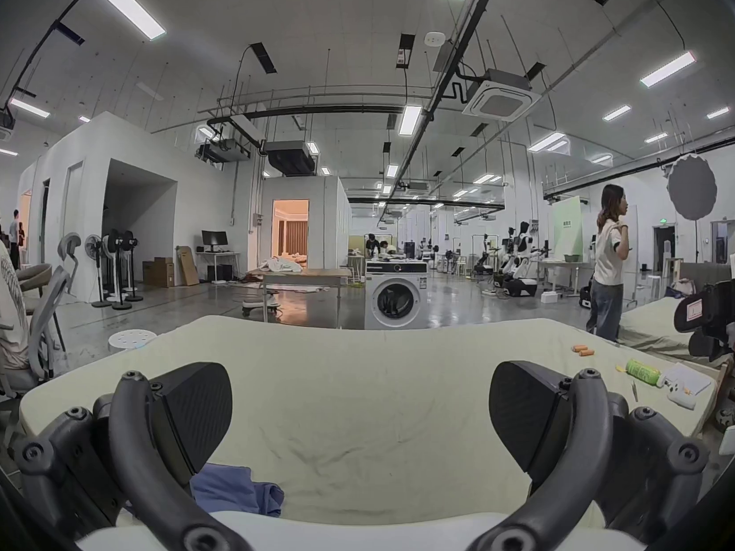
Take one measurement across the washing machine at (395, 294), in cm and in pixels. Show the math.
Actual size: about 59.9 cm
Edge pixels: (365, 294), (427, 294)
Size in pixels = 427 - 365 = 62 px
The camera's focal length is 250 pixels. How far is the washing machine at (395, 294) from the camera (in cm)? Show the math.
Distance = focal length * actual size / size in pixels = 250 * 59.9 / 62 = 241.5 cm
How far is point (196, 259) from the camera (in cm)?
530.9
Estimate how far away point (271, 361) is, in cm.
79.4
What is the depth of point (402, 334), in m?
1.154
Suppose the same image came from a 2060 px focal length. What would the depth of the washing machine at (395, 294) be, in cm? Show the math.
Distance = focal length * actual size / size in pixels = 2060 * 59.9 / 62 = 1990.2 cm
